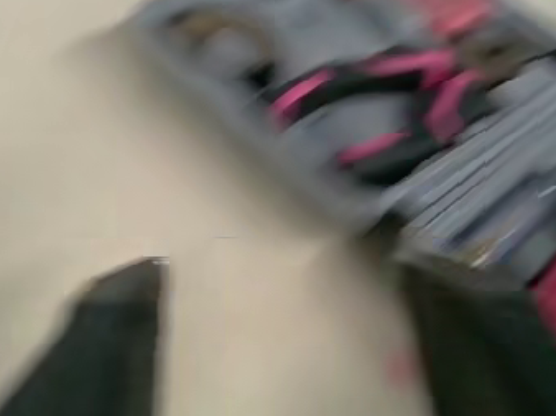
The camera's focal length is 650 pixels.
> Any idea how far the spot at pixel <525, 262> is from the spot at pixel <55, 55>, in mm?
Roughly 170 millimetres in a straight line.
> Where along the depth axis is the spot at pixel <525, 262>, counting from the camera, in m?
About 0.216 metres.
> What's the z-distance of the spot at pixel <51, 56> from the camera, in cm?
I'd estimate 21.1 centimetres.
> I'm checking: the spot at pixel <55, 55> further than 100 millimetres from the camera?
Yes
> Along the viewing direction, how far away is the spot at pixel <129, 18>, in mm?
About 240 millimetres from the camera.
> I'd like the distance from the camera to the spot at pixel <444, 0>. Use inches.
About 12.4 inches.
